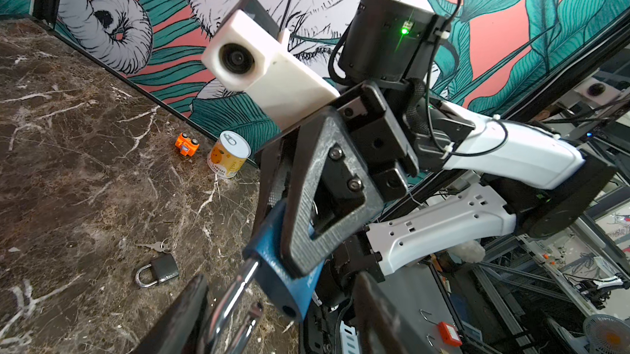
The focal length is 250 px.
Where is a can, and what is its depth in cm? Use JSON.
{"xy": [229, 154], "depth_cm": 50.4}
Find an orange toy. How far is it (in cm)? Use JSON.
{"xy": [186, 144], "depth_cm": 50.0}
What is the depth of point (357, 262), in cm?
38.1
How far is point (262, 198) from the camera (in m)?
0.137
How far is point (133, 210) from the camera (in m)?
0.370
